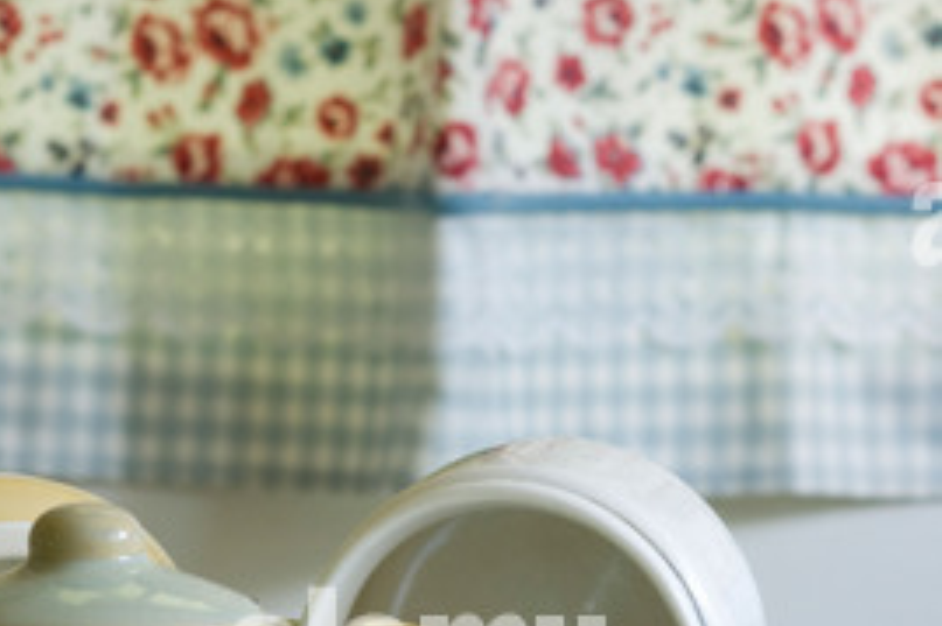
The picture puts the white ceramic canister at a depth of 0.907 metres.
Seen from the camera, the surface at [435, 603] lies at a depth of 0.913 metres.
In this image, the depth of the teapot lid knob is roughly 0.732 metres.
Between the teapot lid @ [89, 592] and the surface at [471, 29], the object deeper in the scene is the surface at [471, 29].
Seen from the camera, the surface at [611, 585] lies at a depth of 0.905 metres.
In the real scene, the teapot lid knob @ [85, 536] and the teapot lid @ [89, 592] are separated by 0.013 metres, point to point.
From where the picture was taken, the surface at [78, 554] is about 0.732 metres away.
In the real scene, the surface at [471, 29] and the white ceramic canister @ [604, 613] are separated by 0.337 metres, point to point.
